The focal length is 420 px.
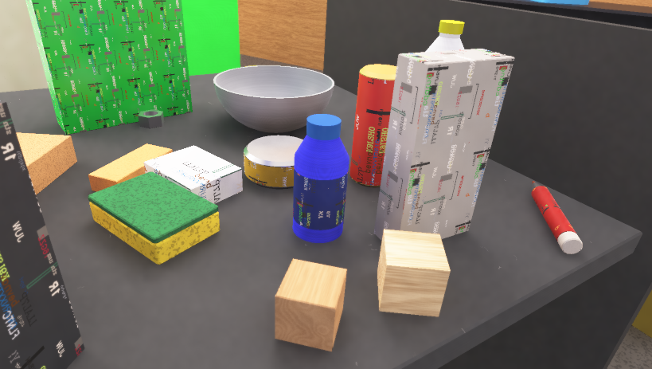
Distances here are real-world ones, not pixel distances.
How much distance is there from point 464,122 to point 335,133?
0.355 ft

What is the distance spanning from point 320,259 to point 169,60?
427 mm

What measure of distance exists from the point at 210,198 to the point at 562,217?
36.2cm

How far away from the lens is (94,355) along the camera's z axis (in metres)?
0.276

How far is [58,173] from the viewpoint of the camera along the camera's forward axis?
0.477 m

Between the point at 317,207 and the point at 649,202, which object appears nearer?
the point at 317,207

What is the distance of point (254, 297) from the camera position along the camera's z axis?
0.330 metres

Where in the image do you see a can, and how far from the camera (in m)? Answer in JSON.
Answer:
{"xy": [271, 161], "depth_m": 0.466}

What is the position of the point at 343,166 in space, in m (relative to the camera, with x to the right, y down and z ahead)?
(0.015, -0.015, 0.369)

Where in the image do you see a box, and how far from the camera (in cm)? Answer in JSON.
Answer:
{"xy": [439, 139], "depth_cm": 34.7}

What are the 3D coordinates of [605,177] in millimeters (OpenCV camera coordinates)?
(363, -9, 549)

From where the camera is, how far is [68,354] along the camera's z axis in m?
0.265

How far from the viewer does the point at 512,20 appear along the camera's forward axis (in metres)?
0.611

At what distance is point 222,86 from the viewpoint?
0.650 metres

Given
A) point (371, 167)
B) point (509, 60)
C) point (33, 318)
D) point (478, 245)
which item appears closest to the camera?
point (33, 318)

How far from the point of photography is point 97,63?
57.0cm

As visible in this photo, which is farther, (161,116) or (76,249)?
(161,116)

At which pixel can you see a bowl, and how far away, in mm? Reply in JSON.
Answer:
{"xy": [273, 85], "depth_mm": 714}

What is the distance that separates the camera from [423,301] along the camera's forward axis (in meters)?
0.318

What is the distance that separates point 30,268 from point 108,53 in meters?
0.437
